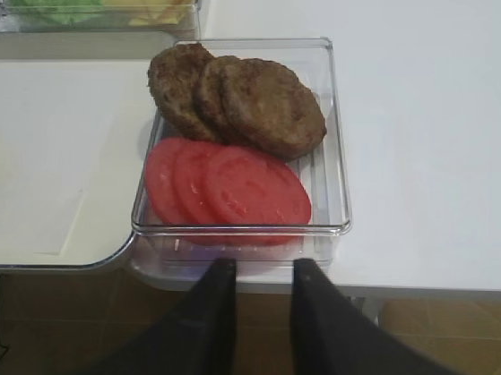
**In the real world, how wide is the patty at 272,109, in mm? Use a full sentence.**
The physical width of the patty at 272,109 comes out to 89 millimetres.

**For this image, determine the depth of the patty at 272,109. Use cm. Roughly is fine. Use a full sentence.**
From the lens, the patty at 272,109 is about 32 centimetres away.

